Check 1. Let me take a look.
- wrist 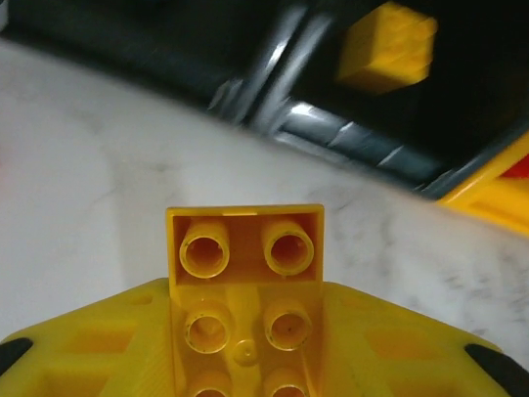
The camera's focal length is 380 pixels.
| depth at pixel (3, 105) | 170 millimeters. |
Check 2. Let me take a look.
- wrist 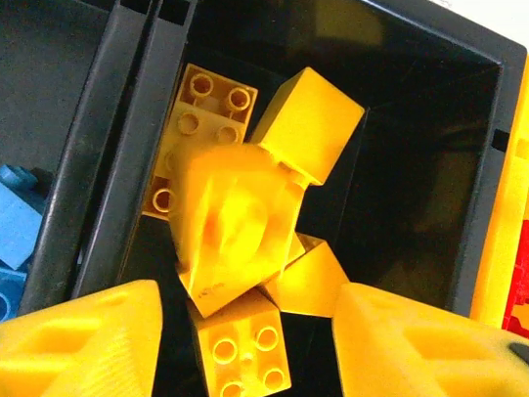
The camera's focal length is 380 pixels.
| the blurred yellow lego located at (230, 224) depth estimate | 137 millimeters. |
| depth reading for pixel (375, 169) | 180 millimeters. |
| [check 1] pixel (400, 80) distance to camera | 202 millimeters. |
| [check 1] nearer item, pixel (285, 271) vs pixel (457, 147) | Pixel (285, 271). |
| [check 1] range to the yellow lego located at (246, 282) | 79 millimeters. |
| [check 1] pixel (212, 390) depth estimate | 81 millimeters. |
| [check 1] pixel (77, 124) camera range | 182 millimeters. |
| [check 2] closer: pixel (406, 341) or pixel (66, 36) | Pixel (406, 341). |
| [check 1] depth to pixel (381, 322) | 73 millimeters. |
